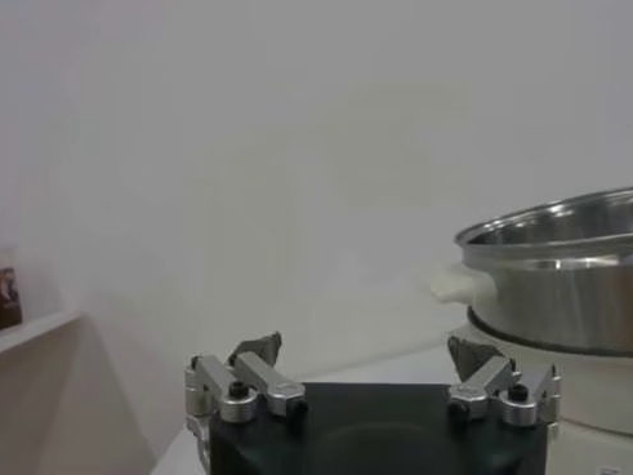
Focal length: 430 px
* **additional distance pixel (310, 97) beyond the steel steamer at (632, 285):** 0.445 meters.
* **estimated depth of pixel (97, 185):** 0.730 meters.
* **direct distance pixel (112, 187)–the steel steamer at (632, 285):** 0.727 meters.
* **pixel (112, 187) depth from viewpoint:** 0.729 meters.
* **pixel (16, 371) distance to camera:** 0.751 meters.
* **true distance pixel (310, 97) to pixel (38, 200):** 0.484 meters.
